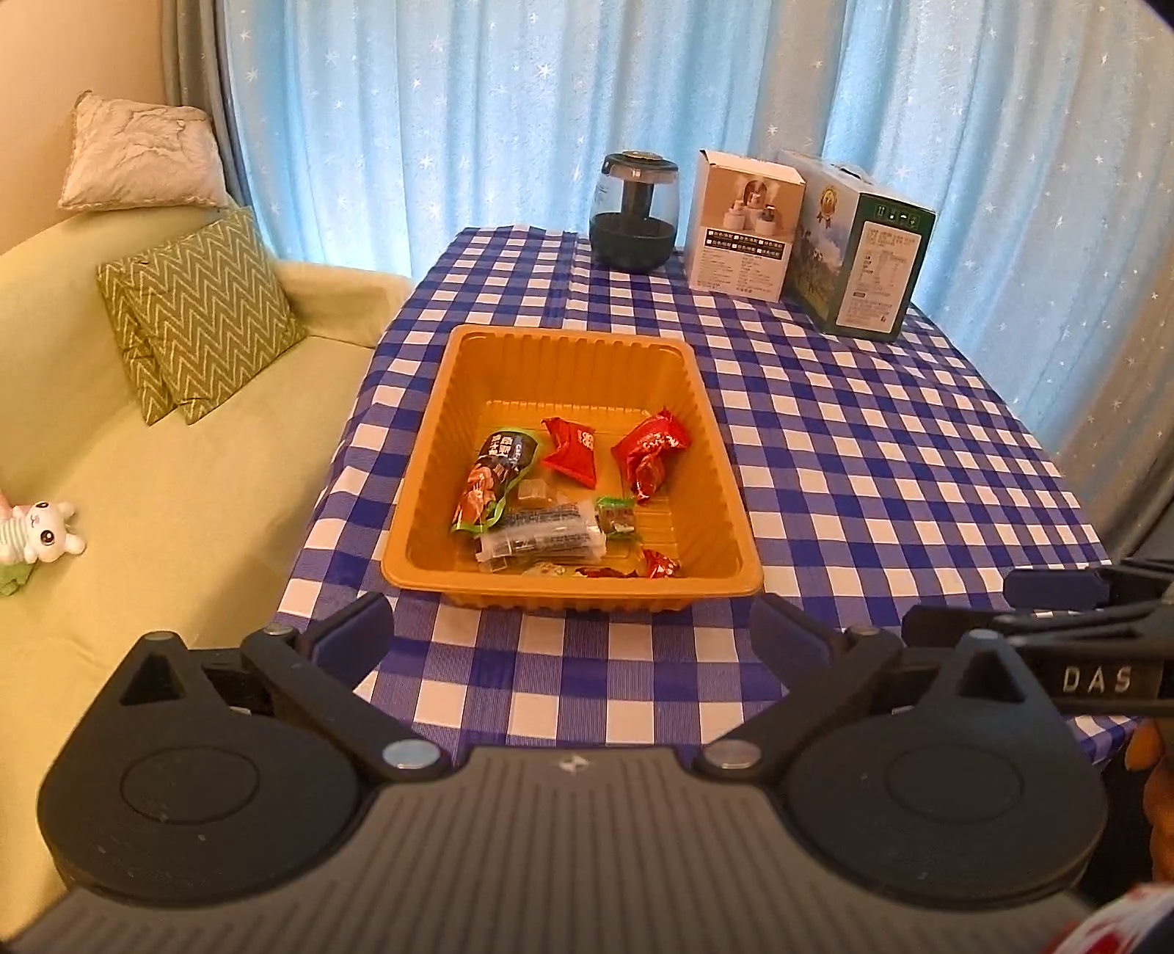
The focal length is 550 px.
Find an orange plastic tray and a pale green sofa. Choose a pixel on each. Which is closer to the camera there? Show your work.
Orange plastic tray: at (573, 340), depth ≈ 48.3 cm
Pale green sofa: at (184, 514), depth ≈ 79.5 cm
Depths: 48.3 < 79.5
Closer to the camera: orange plastic tray
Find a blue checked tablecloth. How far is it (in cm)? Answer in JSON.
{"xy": [880, 470], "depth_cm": 48.2}
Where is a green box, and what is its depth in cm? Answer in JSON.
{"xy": [858, 254], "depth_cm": 59.5}
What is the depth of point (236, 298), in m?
1.011
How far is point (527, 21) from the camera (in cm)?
77.6
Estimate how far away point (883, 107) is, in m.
0.692
